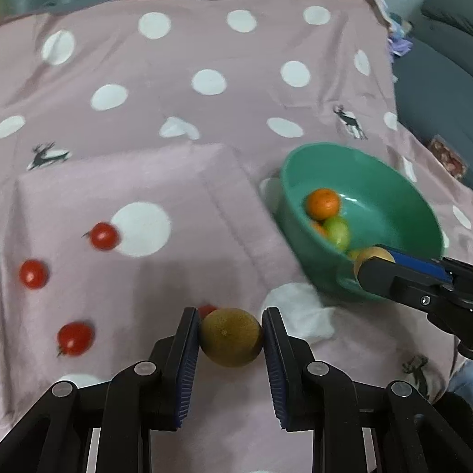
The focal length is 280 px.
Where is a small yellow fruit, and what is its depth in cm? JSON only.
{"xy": [230, 335], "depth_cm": 10.4}
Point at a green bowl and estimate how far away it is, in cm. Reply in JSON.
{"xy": [383, 208], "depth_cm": 35.1}
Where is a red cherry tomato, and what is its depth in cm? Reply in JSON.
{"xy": [76, 335], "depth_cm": 19.0}
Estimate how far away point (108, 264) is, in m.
0.255
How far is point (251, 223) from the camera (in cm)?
28.6
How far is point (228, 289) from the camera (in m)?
0.256
